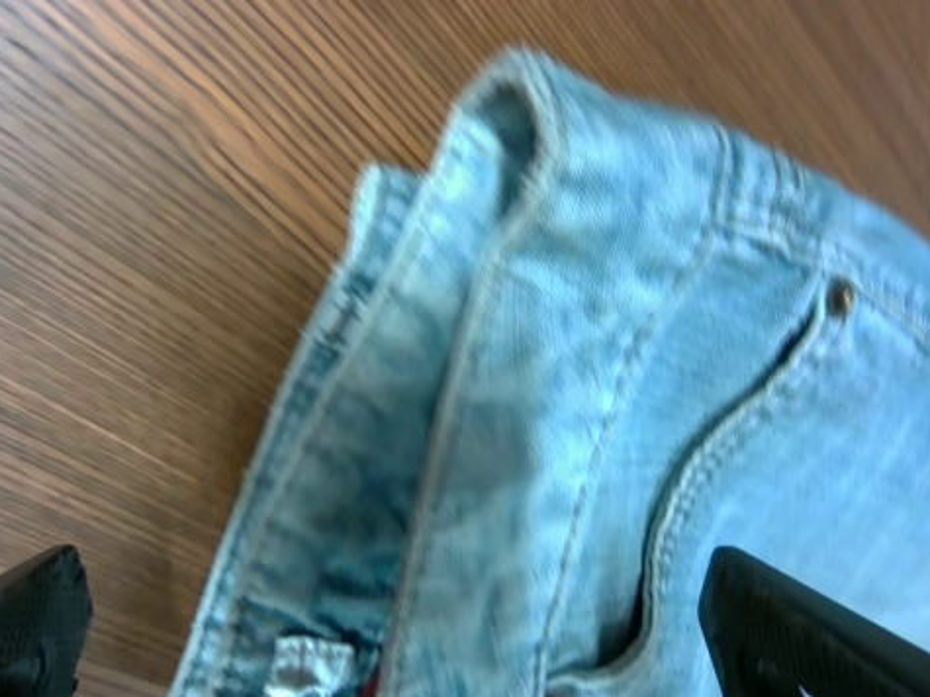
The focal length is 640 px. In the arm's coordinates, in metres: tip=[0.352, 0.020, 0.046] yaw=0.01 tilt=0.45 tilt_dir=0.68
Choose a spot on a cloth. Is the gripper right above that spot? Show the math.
Cloth: pixel (649, 361)
Going straight down, the gripper lands at: (308, 456)
Error right in the image ≈ 0.096 m
Error up in the image ≈ 0.017 m
Image right, in the arm's axes = (cos(yaw), sin(yaw)) = (cos(0.01), sin(0.01)) = (1.000, 0.010)
Image up, in the arm's axes = (-sin(yaw), cos(yaw)) = (-0.010, 1.000)
Move = error right × image right + error up × image up = 0.096 × (1.000, 0.010) + 0.017 × (-0.010, 1.000) = (0.096, 0.018) m
Target = tip + move = (0.352, 0.020) + (0.096, 0.018) = (0.448, 0.038) m
Length of the move = √(0.096² + 0.018²) = 0.098 m
Lined up (within 0.02 m)? 0.098 ≥ 0.02, so no
